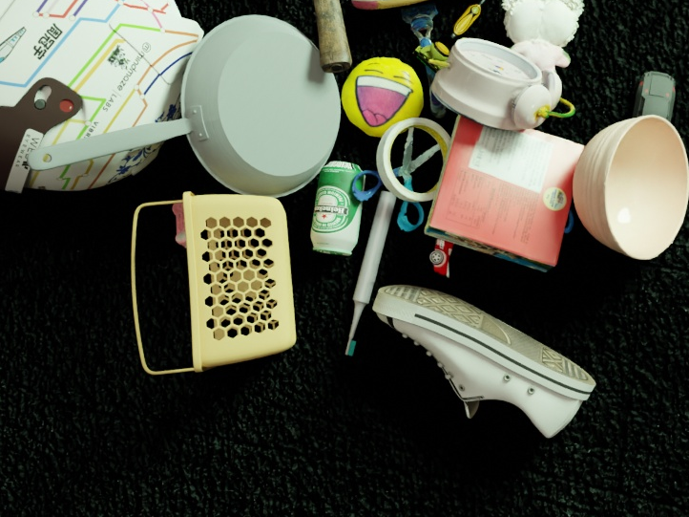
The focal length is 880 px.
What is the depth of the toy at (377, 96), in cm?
100.9
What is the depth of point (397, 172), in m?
0.977
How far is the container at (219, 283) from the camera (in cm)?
94.5
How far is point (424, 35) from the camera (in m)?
1.014
